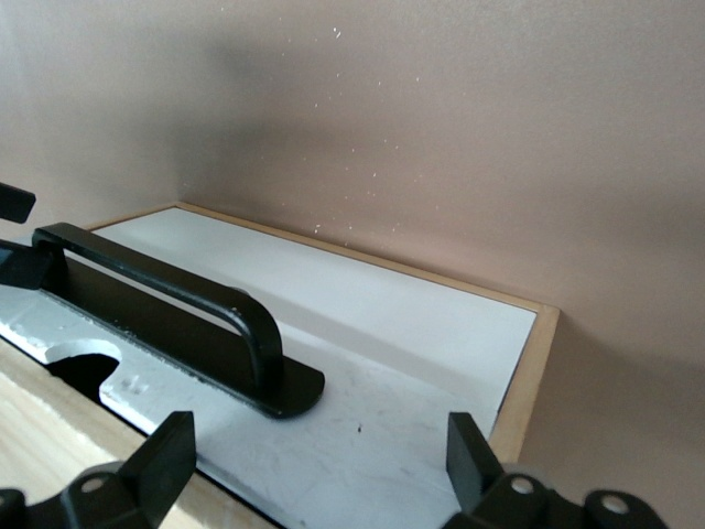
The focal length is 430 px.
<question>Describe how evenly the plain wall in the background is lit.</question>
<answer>The wall is lit unevenly, with darker shadowy patches and lighter areas.</answer>
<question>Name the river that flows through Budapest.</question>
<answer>The Danube</answer>
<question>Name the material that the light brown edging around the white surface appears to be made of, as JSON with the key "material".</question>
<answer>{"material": "wood"}</answer>
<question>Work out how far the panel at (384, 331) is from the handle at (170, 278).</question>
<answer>about 108 mm</answer>
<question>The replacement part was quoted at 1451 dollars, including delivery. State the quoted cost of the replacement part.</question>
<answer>The replacement part was quoted at 1451 dollars.</answer>
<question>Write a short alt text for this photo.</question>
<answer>A black handle lies on a white surface with a wooden edge, with black gripper parts in the foreground.</answer>
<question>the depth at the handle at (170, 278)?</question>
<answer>about 161 mm</answer>
